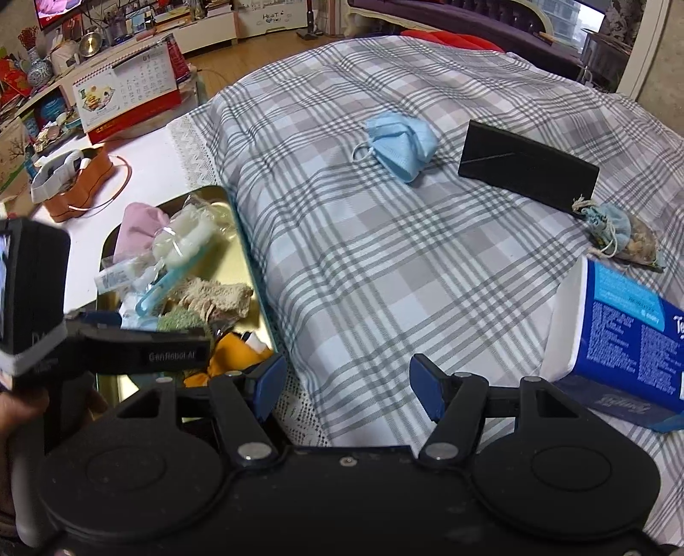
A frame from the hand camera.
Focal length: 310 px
How far from the camera would you say the spot at x=532, y=469 is, in metres? Return JSON. Answer: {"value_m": 0.045}
Depth estimate for the spot at x=605, y=131, please. Answer in metres. Return JSON. Answer: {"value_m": 0.377}
The spot at x=472, y=68 is how far from the camera, in metres? Return JSON. Answer: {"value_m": 0.460}
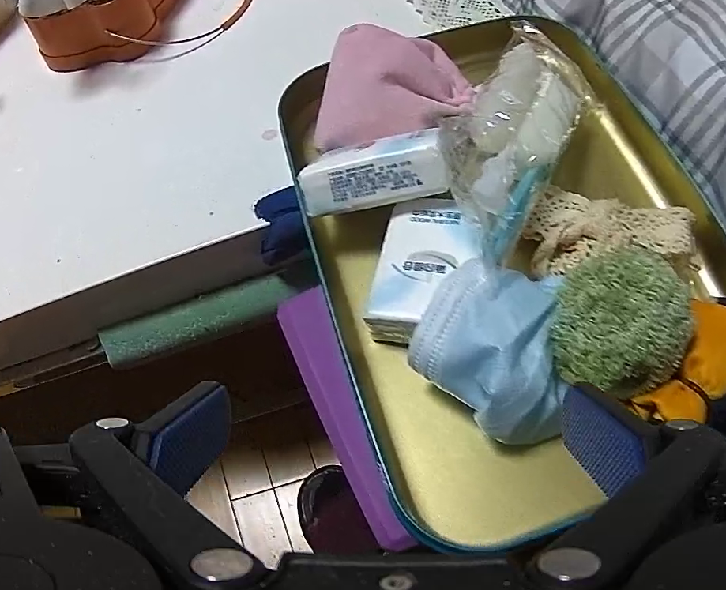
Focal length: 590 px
How far from the camera would you say the spot at x=212, y=445 is, in metres? Return JSON. Answer: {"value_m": 0.128}
Depth estimate for the spot at x=409, y=519, please. Answer in metres. Return JSON. Answer: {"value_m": 0.217}
The spot at x=253, y=504 is how far from the camera, in metres? Return JSON. Answer: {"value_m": 0.541}
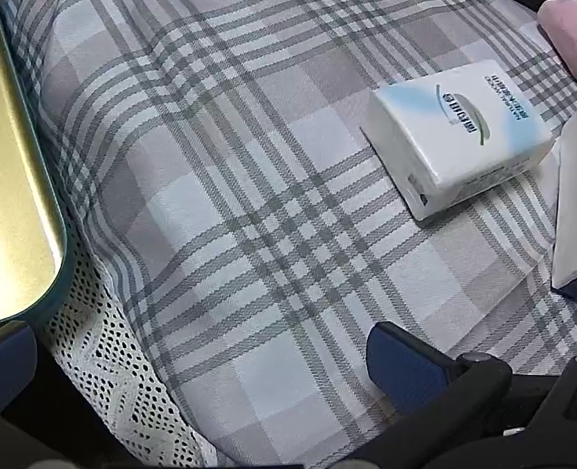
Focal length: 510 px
How far from the camera would you say the spot at x=219, y=240 is, in metres? Return JSON. Answer: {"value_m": 0.187}
Depth estimate for the spot at x=384, y=340, please. Answer in metres. Return JSON. Answer: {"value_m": 0.128}
The spot at x=404, y=85 is how far from the camera, in metres? Return JSON. Answer: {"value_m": 0.196}
